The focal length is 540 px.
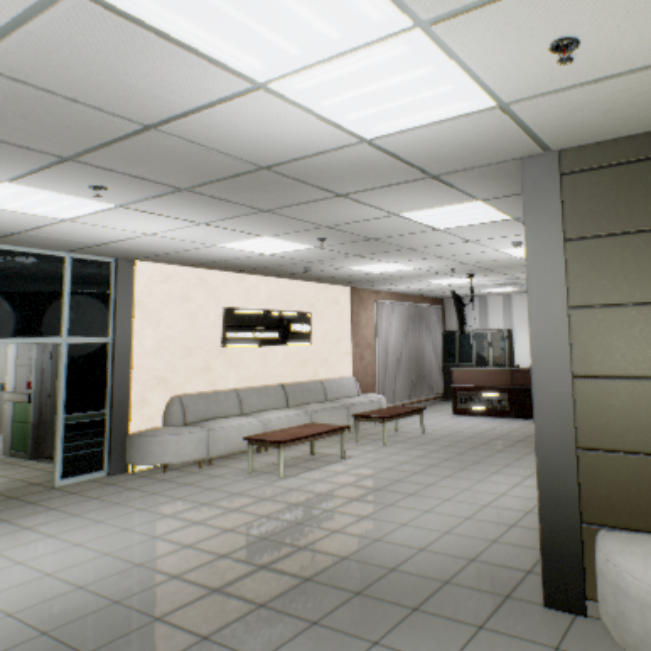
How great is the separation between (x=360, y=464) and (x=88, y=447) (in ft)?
13.1

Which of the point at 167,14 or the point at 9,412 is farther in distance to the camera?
the point at 9,412

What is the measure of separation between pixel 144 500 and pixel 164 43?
609 cm

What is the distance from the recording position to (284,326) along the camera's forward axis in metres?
11.5

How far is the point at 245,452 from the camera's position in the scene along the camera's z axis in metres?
10.1

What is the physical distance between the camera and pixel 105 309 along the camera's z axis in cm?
881

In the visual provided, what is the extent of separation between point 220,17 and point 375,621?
3.76 m

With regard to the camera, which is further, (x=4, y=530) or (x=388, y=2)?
(x=4, y=530)

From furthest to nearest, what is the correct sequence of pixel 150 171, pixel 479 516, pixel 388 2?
pixel 479 516
pixel 150 171
pixel 388 2

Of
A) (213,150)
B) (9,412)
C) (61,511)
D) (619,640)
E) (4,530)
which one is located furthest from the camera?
(9,412)

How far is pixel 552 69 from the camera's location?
2.60 meters

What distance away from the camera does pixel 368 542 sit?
532 cm

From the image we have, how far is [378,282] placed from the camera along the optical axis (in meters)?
12.6

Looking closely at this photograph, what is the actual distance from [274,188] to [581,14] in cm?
316

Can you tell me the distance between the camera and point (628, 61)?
248 cm

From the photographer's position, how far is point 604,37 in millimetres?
2288

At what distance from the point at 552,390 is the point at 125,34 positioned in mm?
3377

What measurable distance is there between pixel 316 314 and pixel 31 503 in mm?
6572

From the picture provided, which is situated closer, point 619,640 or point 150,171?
point 619,640

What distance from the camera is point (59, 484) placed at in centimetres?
829

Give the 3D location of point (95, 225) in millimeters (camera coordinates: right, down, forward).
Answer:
(-2587, -1181, 6514)

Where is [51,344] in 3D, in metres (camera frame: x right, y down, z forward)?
(-4.85, 0.29, 10.55)

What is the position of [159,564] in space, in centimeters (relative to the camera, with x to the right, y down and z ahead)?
(-140, 206, 516)
